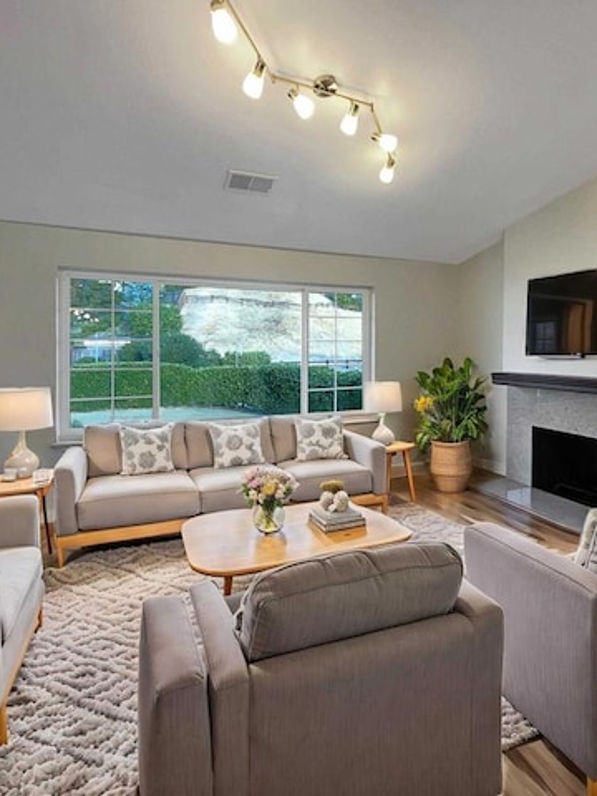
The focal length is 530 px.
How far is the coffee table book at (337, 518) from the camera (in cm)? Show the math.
Edge pixels: (310, 520), (365, 520)
Actual size ~ 31.6 cm
Apparent size = 365 - 310 = 55 px
Depth = focal length * actual size / apparent size = 530 * 31.6 / 55 = 304.5 cm
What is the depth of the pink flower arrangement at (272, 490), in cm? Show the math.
Edge pixels: (241, 486), (297, 486)
Actual size ~ 31.3 cm
Apparent size = 297 - 241 = 56 px
Depth = focal length * actual size / apparent size = 530 * 31.3 / 56 = 296.2 cm
